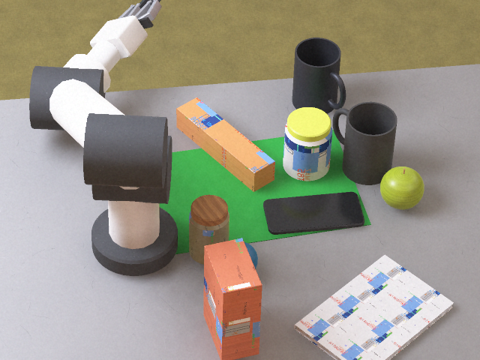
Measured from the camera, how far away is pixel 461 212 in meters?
2.797

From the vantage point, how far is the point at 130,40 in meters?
2.894

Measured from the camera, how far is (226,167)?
2850 millimetres

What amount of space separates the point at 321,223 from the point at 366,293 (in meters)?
0.162

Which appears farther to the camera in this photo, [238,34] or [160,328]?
[238,34]

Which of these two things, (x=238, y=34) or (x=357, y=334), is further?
(x=238, y=34)

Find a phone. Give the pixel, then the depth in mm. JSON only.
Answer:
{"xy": [313, 213], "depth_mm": 2775}

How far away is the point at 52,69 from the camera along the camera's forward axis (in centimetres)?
281.2

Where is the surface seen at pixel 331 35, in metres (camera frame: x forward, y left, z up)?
(4.264, -0.225, 0.356)

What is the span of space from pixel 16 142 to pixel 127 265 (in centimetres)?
36.1

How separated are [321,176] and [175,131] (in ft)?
0.876

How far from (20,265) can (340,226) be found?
509mm

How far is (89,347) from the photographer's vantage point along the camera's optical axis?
2.579 metres

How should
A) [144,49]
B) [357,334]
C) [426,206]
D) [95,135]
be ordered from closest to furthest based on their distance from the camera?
[95,135]
[357,334]
[426,206]
[144,49]

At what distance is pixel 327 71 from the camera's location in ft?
9.472

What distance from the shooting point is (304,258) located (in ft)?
8.917

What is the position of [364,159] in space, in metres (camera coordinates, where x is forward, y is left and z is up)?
(2.795, -0.202, 0.033)

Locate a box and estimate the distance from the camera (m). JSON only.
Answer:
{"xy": [232, 299], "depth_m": 2.470}

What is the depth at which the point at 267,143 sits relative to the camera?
2900mm
